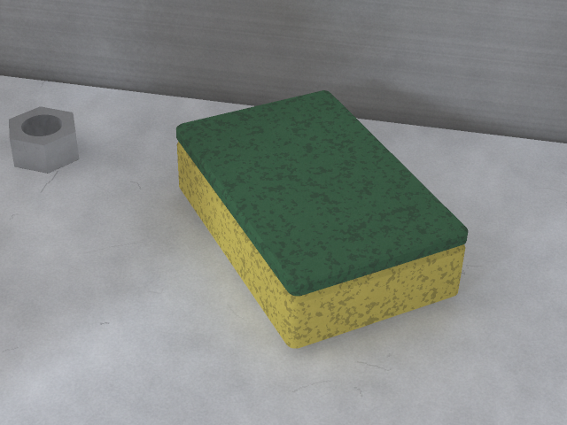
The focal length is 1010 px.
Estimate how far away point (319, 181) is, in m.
0.348
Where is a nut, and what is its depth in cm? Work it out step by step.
Pixel: (43, 139)
Edges: (11, 144), (75, 135)
Size in the image = √((75 − 11)² + (144 − 135)²) = 65 px
Real size ≈ 2.5 cm
Depth = focal length × real size ÷ size in the image = 1010 × 2.5 ÷ 65 = 38.8 cm
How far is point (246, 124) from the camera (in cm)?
37.7
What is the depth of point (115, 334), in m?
0.329
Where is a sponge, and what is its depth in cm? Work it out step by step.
Pixel: (318, 216)
Edges: (233, 267), (395, 157)
Size in the image = √((395 − 233)² + (267 − 157)²) = 196 px
Real size ≈ 7.0 cm
Depth = focal length × real size ÷ size in the image = 1010 × 7.0 ÷ 196 = 36.1 cm
